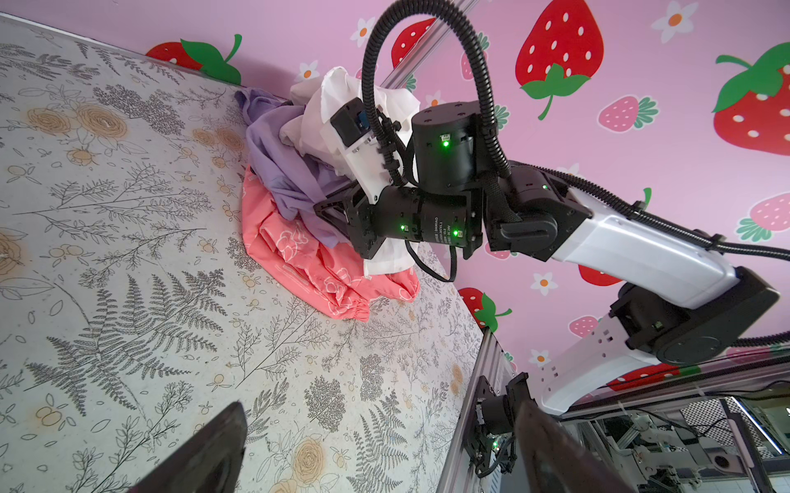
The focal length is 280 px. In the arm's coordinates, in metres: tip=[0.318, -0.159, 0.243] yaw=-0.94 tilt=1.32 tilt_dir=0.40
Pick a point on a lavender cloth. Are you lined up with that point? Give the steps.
Lavender cloth: at (300, 180)
Spot straight below the gripper: (183, 489)
Error right in the image ≈ -0.017 m, ignoring height (the point only appears right of the landing spot because of the viewpoint)
Error up in the image ≈ 0.284 m
Image right, in the arm's axes = (cos(yaw), sin(yaw)) = (cos(-0.94), sin(-0.94)) = (0.590, -0.808)
Image up, in the arm's axes = (-sin(yaw), cos(yaw)) = (0.808, 0.590)
Move = error right × image right + error up × image up = -0.017 × (0.590, -0.808) + 0.284 × (0.808, 0.590) = (0.219, 0.181) m
Target = tip + move = (0.318, -0.159) + (0.219, 0.181) = (0.537, 0.022) m
Distance to move = √(0.219² + 0.181²) = 0.284 m
Lined up (within 0.02 m)? 0.284 ≥ 0.02, so no
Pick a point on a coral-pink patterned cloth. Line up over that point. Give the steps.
Coral-pink patterned cloth: at (319, 272)
Spot straight below the gripper: (183, 489)
Error right in the image ≈ 0.061 m
Error up in the image ≈ 0.221 m
Image right, in the arm's axes = (cos(yaw), sin(yaw)) = (cos(-0.94), sin(-0.94)) = (0.590, -0.808)
Image up, in the arm's axes = (-sin(yaw), cos(yaw)) = (0.808, 0.590)
Move = error right × image right + error up × image up = 0.061 × (0.590, -0.808) + 0.221 × (0.808, 0.590) = (0.215, 0.081) m
Target = tip + move = (0.318, -0.159) + (0.215, 0.081) = (0.533, -0.078) m
Distance to move = √(0.215² + 0.081²) = 0.230 m
Lined up before moving (within 0.02 m)? 0.230 ≥ 0.02, so no
